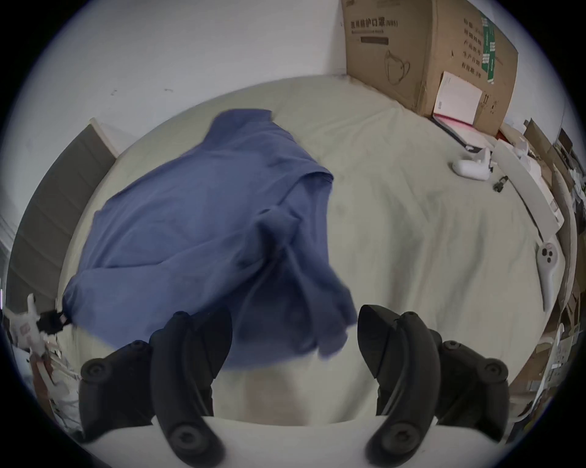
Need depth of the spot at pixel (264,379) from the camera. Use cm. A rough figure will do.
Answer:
11 centimetres or so.
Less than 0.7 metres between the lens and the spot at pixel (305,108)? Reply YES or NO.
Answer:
YES
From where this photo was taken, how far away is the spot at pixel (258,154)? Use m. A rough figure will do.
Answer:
Roughly 0.25 metres.
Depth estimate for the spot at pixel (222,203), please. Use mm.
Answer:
215 millimetres from the camera.
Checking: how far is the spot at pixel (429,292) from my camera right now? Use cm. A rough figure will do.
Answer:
The spot at pixel (429,292) sits about 12 centimetres away.
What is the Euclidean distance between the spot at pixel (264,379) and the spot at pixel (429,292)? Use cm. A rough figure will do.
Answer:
Just about 17 centimetres.
